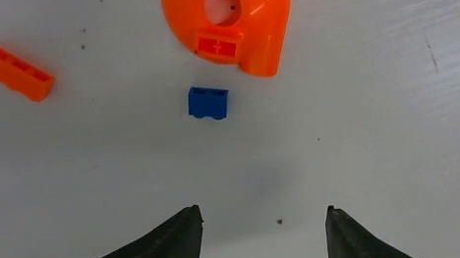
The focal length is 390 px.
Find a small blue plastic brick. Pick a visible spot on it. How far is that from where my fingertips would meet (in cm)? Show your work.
Where the fingertips would meet: pixel (262, 217), depth ≈ 14.9 cm
Small blue plastic brick: pixel (207, 102), depth ≈ 15.7 cm
Forward = object depth - fingertip depth = 15.7 - 14.9 = 0.8 cm
Right of the fingertips ≈ -2.3 cm
Down from the fingertips ≈ -4.6 cm
Straight-line distance = sqrt(forward^2 + right^2 + down^2) = sqrt(0.8^2 + (-2.3)^2 + (-4.6)^2) = 5.2 cm
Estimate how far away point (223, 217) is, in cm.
20.0
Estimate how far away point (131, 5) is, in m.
0.14
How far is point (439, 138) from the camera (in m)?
0.18
